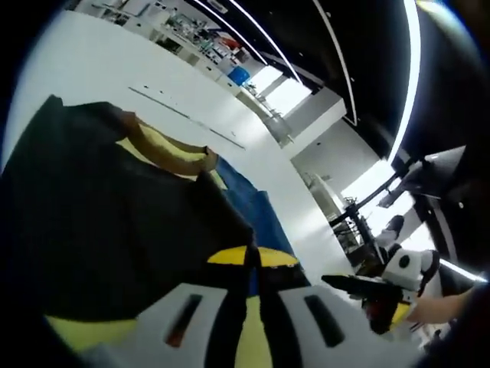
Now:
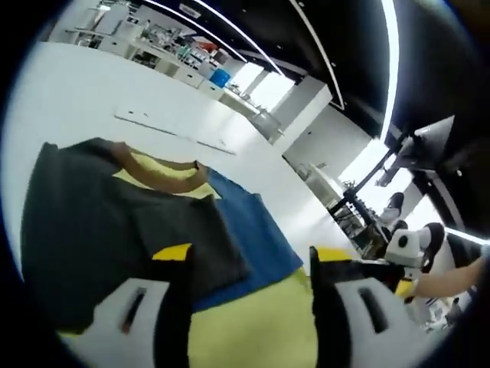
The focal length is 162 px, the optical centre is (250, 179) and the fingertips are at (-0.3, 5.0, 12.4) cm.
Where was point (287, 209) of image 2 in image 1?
[292, 213]
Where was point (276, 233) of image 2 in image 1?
[280, 235]
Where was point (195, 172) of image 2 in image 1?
[204, 158]
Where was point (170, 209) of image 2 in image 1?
[171, 190]
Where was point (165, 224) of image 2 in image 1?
[161, 203]
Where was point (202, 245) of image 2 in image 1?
[201, 235]
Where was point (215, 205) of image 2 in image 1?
[222, 194]
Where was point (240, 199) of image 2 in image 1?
[246, 193]
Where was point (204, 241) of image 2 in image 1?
[202, 230]
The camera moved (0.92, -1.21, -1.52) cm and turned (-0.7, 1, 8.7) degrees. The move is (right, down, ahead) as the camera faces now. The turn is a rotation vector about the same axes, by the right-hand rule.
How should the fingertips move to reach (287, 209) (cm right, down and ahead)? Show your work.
In image 1: (292, 213)
Lens distortion: small
Corrected for the turn = (292, 213) rotated by (0.7, -1, -8.7) degrees = (293, 204)
Disparity in x = 293 - 287 = 6 px, too small to triangulate
Estimated depth ≈ 36.4 cm
Right of the camera ≈ 8.5 cm
Down from the camera ≈ 6.9 cm
Offset = (right, down, depth) - fingertips = (8.5, 6.9, 36.4) - (-0.3, 5.0, 12.4) = (8.8, 1.9, 24.0) cm
Is that point where the fingertips would close? no
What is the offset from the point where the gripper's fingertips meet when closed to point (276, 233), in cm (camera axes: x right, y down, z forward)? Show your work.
In image 1: (280, 235)
Lens distortion: small
Corrected for the turn = (280, 235) rotated by (0.7, -1, -8.7) degrees = (285, 228)
Disparity in x = 285 - 276 = 9 px, too small to triangulate
Estimated depth ≈ 23.6 cm
Right of the camera ≈ 3.9 cm
Down from the camera ≈ 8.2 cm
Offset = (right, down, depth) - fingertips = (3.9, 8.2, 23.6) - (-0.3, 5.0, 12.4) = (4.2, 3.2, 11.2) cm
Is that point where the fingertips would close? no
